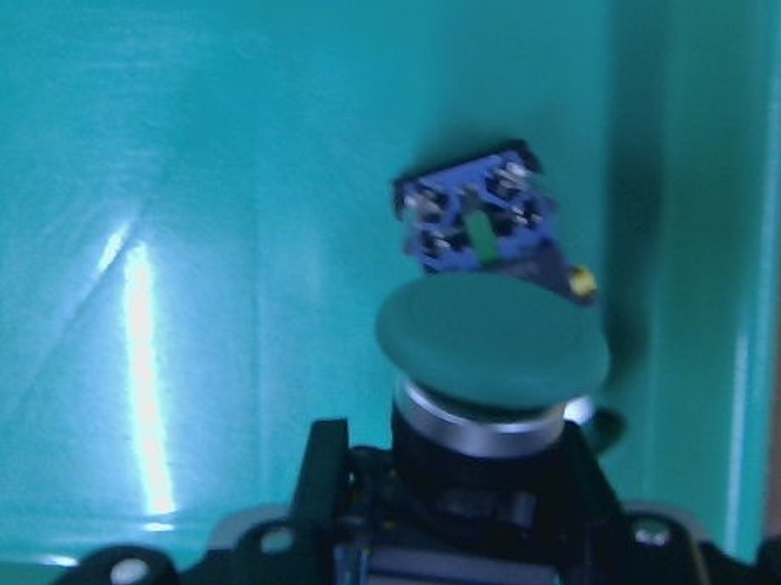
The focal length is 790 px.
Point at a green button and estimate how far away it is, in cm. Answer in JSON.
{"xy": [484, 338], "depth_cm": 13.8}
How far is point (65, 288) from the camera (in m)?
0.21
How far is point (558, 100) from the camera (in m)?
0.20
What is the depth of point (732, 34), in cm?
17.6
